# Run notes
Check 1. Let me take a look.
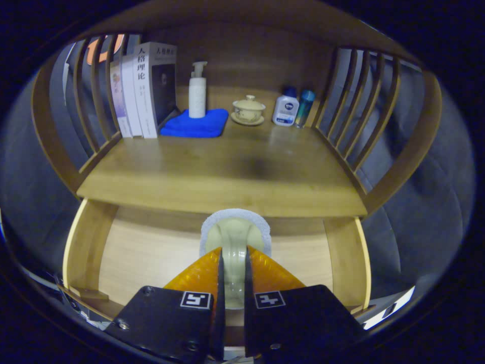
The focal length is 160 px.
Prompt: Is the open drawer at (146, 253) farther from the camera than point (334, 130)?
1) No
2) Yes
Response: 1

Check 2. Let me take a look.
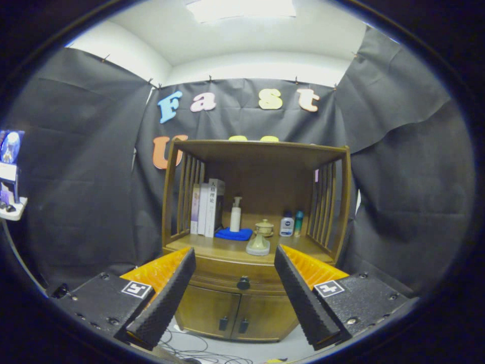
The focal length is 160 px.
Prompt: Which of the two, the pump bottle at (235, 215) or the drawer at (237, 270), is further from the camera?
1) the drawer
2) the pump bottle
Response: 2

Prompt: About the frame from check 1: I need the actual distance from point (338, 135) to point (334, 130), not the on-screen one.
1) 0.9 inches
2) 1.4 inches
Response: 2

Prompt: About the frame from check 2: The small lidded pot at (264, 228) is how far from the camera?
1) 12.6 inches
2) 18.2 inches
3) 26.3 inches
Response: 3

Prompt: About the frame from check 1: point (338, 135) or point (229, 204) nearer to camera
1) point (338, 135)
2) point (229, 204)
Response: 2

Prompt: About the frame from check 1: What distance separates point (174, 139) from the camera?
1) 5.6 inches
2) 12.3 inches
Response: 2

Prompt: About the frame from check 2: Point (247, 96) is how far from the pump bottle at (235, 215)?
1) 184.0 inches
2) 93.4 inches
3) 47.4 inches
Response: 3

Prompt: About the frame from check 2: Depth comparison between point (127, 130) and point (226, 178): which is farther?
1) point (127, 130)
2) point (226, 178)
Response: 1

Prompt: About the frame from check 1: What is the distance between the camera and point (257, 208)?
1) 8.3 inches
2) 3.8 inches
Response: 1

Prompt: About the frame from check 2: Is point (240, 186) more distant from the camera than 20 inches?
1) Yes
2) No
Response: 1

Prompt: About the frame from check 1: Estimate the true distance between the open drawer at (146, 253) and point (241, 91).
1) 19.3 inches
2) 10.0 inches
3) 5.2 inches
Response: 1

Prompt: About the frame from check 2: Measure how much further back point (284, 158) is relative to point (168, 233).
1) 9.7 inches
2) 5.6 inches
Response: 2

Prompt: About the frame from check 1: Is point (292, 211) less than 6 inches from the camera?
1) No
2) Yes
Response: 1

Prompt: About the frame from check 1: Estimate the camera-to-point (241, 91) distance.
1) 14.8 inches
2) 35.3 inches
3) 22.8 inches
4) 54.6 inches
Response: 1

